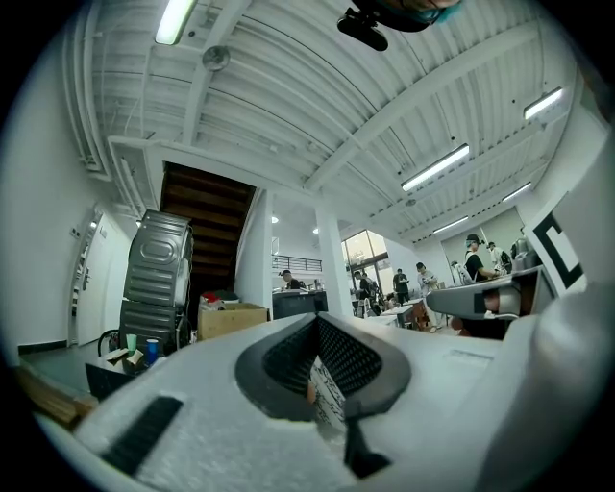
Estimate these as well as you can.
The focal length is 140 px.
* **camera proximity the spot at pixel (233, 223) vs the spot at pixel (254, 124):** spot at pixel (254, 124)
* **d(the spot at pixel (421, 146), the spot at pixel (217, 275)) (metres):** 3.89
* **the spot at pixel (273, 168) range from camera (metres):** 1.71
